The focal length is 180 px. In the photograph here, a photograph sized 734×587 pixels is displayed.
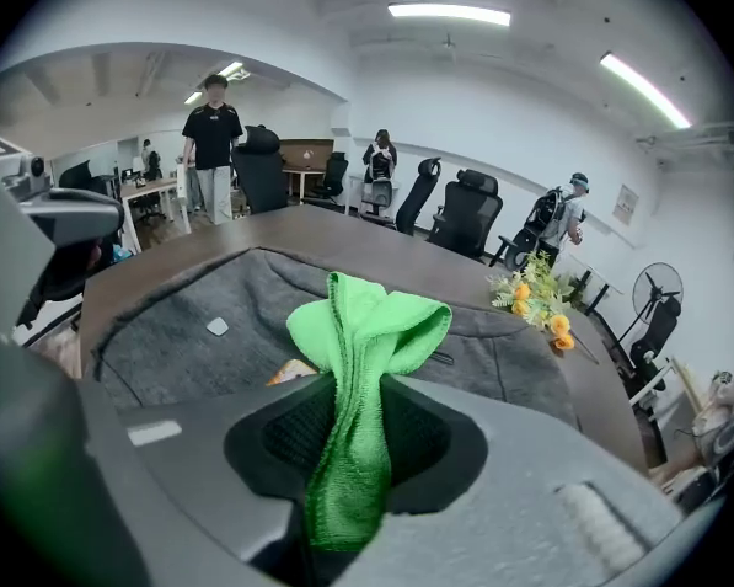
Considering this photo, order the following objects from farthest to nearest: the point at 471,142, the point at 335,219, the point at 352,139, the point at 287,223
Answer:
the point at 352,139 → the point at 471,142 → the point at 335,219 → the point at 287,223

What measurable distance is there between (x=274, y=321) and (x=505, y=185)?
3.54 m

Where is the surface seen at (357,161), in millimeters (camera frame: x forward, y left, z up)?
(3077, 173, 2507)

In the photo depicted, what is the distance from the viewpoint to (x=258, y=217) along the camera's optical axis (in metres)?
0.54

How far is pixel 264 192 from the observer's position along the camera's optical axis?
3.444 feet

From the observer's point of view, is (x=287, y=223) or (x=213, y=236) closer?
(x=213, y=236)

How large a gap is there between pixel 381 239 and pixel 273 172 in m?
1.15

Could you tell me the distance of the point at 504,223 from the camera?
101.24 inches

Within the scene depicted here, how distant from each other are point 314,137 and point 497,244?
165.91 inches

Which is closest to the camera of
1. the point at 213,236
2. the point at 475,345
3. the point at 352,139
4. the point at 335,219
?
the point at 475,345

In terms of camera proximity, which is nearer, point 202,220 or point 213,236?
point 213,236

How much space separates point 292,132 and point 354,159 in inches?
73.26

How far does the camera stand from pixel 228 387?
0.13 meters

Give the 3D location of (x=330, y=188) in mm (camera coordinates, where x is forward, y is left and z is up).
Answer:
(3291, 715, 2045)

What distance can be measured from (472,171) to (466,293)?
1562 mm

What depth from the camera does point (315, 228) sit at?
1.731ft

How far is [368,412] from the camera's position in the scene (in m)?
0.09

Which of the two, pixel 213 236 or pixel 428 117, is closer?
pixel 213 236

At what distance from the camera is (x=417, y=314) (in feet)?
0.34

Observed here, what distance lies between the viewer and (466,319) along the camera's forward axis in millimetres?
189

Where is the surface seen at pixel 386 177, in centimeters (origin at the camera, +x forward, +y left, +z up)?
(241.2, -29.6, 166.8)

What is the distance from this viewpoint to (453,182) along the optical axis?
1.43 m

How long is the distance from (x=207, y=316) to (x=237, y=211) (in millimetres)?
3807
